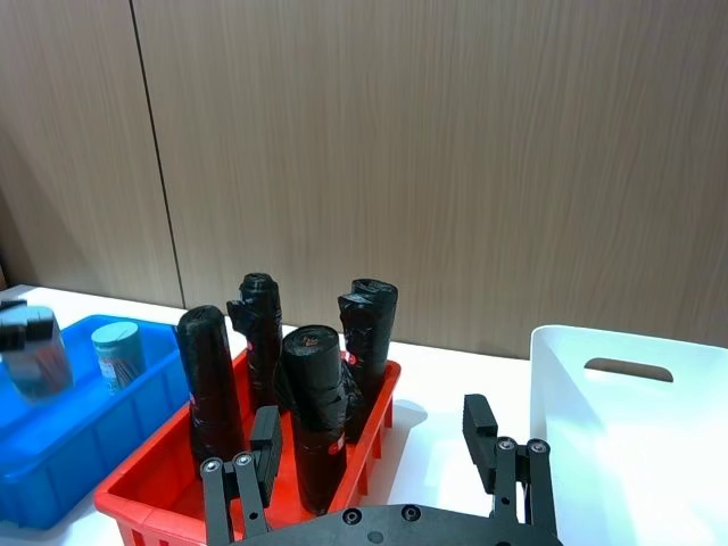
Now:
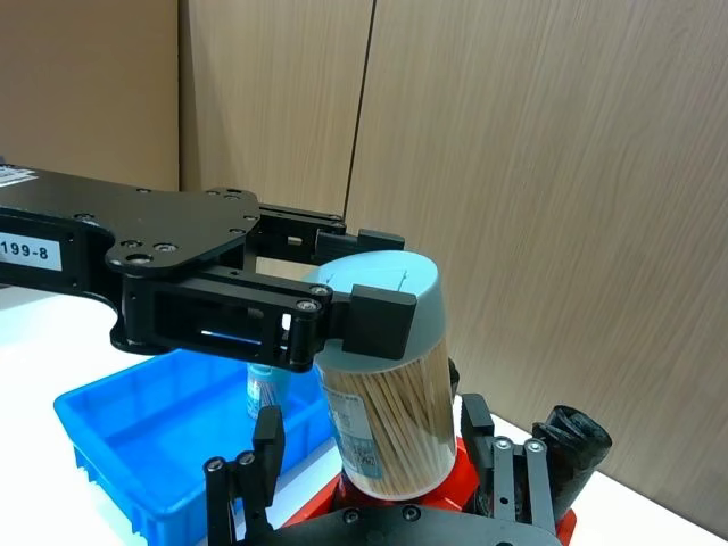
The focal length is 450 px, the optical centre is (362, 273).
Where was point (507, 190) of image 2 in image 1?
[294, 134]
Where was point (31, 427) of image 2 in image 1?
out of view
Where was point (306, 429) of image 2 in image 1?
[164, 378]
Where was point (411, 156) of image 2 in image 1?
[207, 127]
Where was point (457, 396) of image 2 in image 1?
hidden
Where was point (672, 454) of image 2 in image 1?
[476, 309]
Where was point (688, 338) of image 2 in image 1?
[456, 212]
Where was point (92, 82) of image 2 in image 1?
out of view
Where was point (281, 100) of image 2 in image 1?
[70, 105]
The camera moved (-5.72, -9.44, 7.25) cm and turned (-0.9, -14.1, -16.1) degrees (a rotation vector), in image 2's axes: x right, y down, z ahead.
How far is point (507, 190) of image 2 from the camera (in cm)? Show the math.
Same point in image 1: (294, 134)
Lens distortion: small
Without the rotation = (294, 134) rotated by (0.9, 14.1, 16.1) degrees = (447, 128)
Parallax in y = 128 − 190 = -62 px
Pixels from centre = 128 − 273 = -145 px
Depth = (focal length × move down − pixels from centre × move ahead) / parallax = (450 × (-9.44) − (-145) × 7.25) / (-62) = (-4248 − (-1051.25)) / (-62) = -3196.75 / (-62) = 51.6 cm
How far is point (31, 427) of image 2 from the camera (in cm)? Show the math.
Same point in image 1: out of view, so can't triangulate
Estimated depth ≈ 45.8 cm
